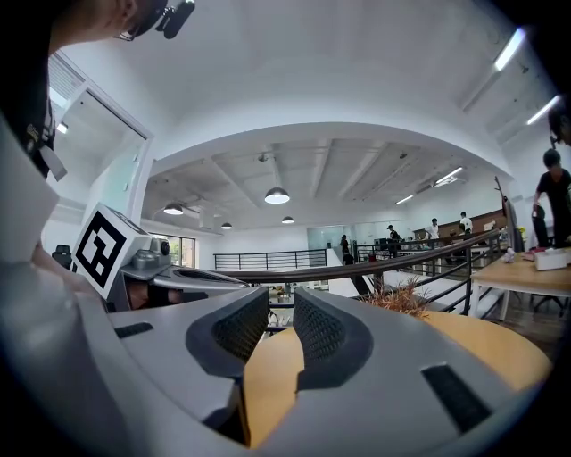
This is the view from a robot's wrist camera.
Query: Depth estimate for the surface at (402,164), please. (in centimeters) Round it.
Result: 349 centimeters
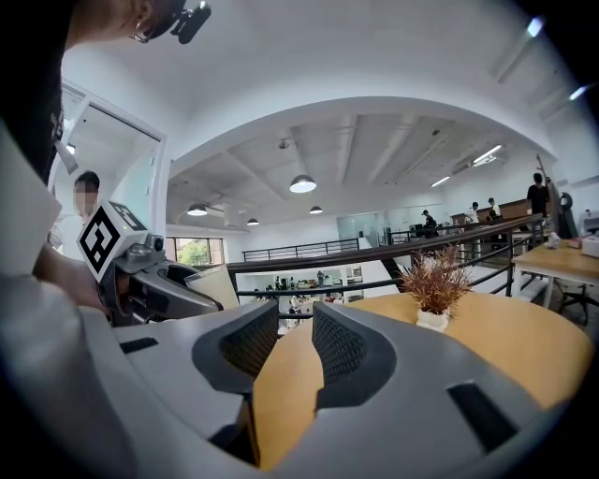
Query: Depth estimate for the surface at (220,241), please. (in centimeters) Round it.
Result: 628 centimeters
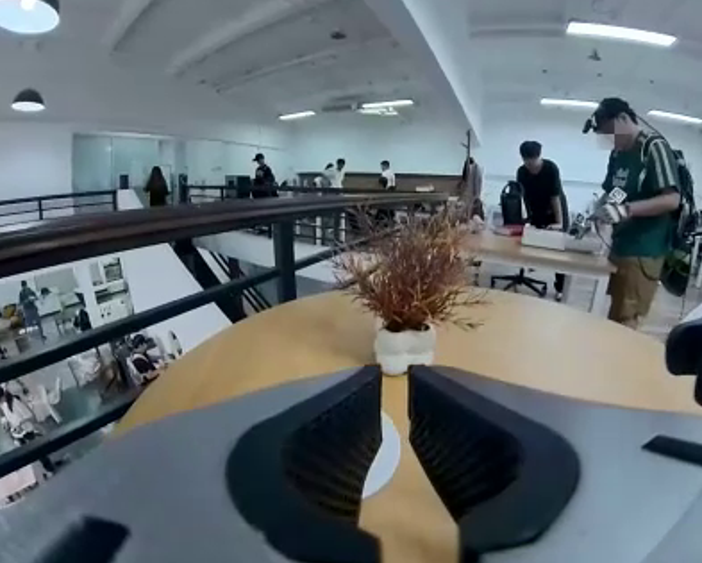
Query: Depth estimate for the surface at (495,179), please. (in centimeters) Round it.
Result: 525 centimeters
